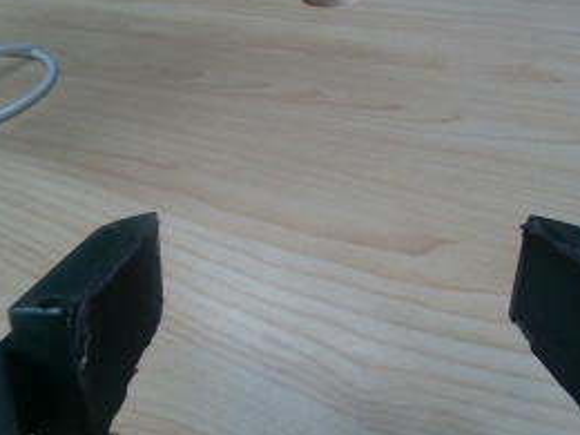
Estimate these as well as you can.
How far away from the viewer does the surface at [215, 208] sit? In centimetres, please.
21.8 cm
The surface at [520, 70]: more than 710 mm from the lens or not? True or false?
False
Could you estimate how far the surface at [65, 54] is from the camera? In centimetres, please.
36.6 cm
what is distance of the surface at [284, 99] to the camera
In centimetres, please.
29.0 cm
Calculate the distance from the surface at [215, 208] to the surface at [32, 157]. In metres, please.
0.117 m
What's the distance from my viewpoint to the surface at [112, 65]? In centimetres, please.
34.4 cm
